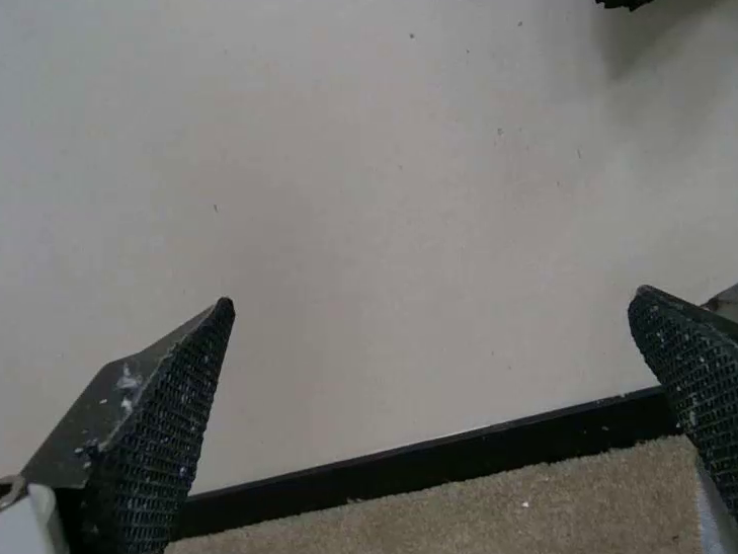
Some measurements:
What's the range from the camera to the spot at (58, 327)?
60.8 cm.

What's the range from the camera to the spot at (384, 330)?
55.3 cm.

What's the range from the camera to the spot at (323, 551)?
61.6 cm.

